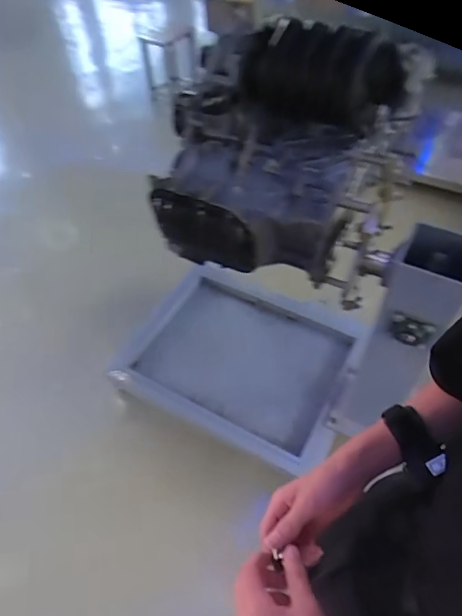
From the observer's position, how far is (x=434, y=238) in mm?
889

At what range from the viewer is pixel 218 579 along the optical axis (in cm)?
146.6

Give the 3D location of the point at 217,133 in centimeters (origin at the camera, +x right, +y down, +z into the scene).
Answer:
(-3.0, -39.5, 99.9)

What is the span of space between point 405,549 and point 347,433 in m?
0.850

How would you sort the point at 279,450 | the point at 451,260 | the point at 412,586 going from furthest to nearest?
the point at 279,450
the point at 451,260
the point at 412,586

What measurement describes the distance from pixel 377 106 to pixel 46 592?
5.442ft

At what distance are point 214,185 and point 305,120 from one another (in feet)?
0.802

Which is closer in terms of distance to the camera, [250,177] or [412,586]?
[412,586]

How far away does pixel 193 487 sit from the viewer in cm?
151.2

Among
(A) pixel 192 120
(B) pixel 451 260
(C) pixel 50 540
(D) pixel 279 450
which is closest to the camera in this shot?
(B) pixel 451 260

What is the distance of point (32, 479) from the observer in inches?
56.09

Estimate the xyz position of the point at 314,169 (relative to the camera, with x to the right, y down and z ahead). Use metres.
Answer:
(0.183, -0.302, 0.960)

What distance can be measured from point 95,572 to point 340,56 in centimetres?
159.4

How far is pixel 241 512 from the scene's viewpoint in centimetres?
153.6

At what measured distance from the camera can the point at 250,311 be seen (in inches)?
61.97

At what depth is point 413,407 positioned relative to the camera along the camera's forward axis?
502mm

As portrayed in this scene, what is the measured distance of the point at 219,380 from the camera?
1.432 metres

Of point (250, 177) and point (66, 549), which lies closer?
point (250, 177)

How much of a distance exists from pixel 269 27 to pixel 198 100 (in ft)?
0.684

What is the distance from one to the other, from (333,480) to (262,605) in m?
0.142

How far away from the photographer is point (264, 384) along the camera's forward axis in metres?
1.451

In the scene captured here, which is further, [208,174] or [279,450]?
[279,450]

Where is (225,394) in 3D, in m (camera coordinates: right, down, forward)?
(-0.019, 0.277, 1.414)
